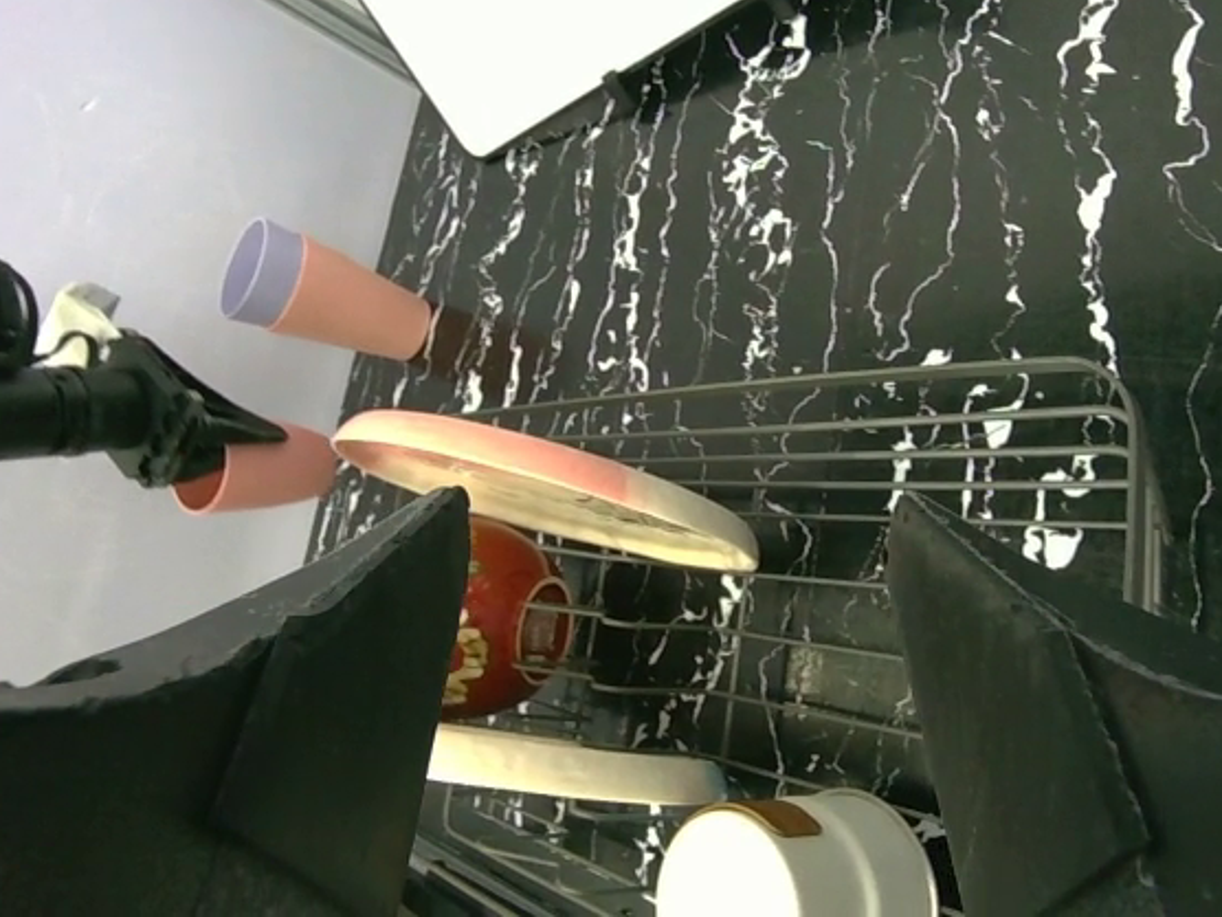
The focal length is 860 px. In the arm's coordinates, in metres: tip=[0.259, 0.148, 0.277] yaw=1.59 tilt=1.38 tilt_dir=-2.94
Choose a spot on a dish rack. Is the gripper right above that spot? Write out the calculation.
Dish rack: at (770, 674)
Where the gripper would land: (1149, 660)
Gap right in the image ≈ -0.178 m
Gap up in the image ≈ 0.011 m
Image right, in the arm's axes = (cos(yaw), sin(yaw)) = (cos(1.59), sin(1.59)) = (-0.019, 1.000)
Image up, in the arm's axes = (-sin(yaw), cos(yaw)) = (-1.000, -0.019)
Move = gap right * image right + gap up * image up = -0.178 * (-0.019, 1.000) + 0.011 * (-1.000, -0.019) = (-0.008, -0.178) m
New position = tip + move = (0.259, 0.148) + (-0.008, -0.178) = (0.251, -0.030) m
Distance to move = sqrt((-0.008)^2 + (-0.178)^2) = 0.178 m
Lined up (within 0.02 m)? 0.178 >= 0.02, so no
